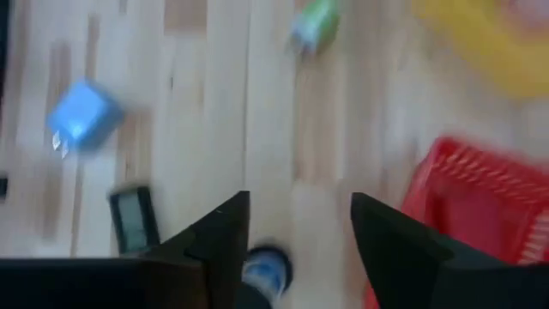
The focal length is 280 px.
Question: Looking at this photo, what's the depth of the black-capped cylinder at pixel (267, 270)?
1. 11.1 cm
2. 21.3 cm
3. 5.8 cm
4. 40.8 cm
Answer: 2

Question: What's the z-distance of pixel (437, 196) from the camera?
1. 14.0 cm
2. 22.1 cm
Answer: 2

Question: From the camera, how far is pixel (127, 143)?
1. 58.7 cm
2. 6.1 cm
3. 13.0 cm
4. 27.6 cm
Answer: 4

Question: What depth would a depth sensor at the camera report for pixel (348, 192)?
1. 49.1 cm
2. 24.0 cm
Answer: 2

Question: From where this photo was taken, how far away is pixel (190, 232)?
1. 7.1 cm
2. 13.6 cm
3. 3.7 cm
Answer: 1

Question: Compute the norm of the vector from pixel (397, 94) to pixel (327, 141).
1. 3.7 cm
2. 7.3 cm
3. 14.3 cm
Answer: 2

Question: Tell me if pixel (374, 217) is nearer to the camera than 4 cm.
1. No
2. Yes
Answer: 1

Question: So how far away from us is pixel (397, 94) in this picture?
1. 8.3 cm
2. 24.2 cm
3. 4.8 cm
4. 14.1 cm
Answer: 2

